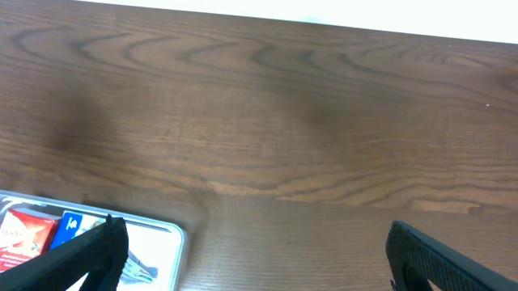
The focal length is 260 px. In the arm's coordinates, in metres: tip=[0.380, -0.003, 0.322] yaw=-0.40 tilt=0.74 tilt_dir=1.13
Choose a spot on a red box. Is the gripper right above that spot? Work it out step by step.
Red box: pixel (29, 226)
Going straight down, the gripper lands at: (248, 232)
Error right in the image ≈ -0.294 m
Error up in the image ≈ 0.005 m
Image right, in the arm's axes = (cos(yaw), sin(yaw)) = (cos(-0.40), sin(-0.40)) = (0.921, -0.389)
Image up, in the arm's axes = (-sin(yaw), cos(yaw)) = (0.389, 0.921)
Move = error right × image right + error up × image up = -0.294 × (0.921, -0.389) + 0.005 × (0.389, 0.921) = (-0.269, 0.119) m
New position = tip + move = (0.380, -0.003) + (-0.269, 0.119) = (0.111, 0.116) m
Distance to move = √((-0.269)² + 0.119²) = 0.294 m
Lined up (within 0.02 m)? 0.294 ≥ 0.02, so no
